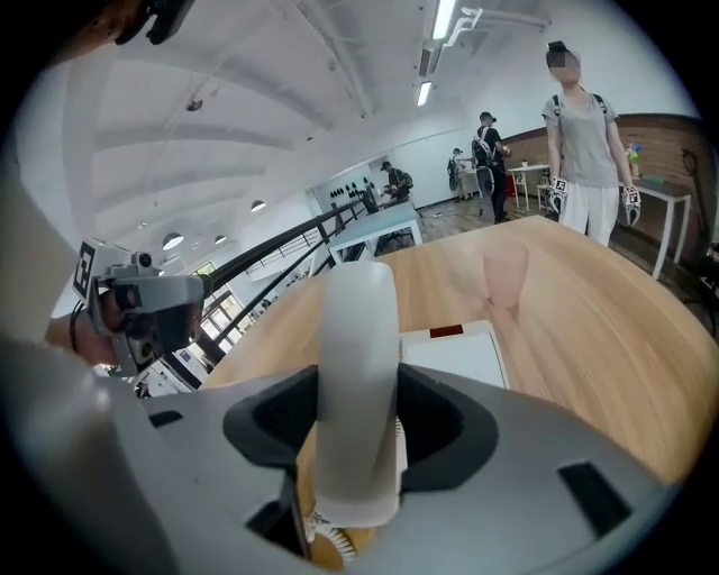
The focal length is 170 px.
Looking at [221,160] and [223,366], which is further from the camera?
[221,160]

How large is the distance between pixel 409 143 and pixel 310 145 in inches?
123.19

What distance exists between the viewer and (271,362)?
1.257 feet

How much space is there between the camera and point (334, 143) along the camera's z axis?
14.495 feet

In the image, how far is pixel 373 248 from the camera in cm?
297.2

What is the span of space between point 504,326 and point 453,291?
0.139 m

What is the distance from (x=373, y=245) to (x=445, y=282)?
2.749 metres

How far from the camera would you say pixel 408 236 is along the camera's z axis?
3.148 m

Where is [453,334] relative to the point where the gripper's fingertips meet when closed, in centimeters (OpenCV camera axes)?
(11.7, 0.5, 7.3)

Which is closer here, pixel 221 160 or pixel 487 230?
pixel 487 230

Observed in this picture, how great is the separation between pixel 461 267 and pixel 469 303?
145mm

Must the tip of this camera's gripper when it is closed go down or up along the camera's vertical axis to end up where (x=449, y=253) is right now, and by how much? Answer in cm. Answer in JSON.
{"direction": "up", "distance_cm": 15.2}

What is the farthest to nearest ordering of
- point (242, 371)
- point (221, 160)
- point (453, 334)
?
point (221, 160), point (242, 371), point (453, 334)

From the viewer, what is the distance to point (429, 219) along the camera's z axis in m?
3.817

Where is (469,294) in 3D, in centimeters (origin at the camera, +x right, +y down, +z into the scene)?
(23.0, 2.1, 31.7)

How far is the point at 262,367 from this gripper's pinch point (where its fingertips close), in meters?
0.395

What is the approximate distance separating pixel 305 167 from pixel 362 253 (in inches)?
172.06

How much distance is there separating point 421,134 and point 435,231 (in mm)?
3671

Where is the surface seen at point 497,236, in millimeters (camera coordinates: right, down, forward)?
(453, -159, 455)

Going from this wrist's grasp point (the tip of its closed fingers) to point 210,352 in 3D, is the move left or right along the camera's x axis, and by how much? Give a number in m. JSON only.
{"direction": "left", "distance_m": 0.590}

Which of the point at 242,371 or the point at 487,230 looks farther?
the point at 487,230

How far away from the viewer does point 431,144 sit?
158.69 inches

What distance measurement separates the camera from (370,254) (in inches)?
106.34

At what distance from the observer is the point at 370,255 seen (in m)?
2.681

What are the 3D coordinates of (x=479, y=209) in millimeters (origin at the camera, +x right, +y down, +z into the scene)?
(2623, -1645, 3070)

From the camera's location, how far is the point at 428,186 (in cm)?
474.0

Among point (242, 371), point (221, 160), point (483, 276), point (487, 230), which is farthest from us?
point (221, 160)
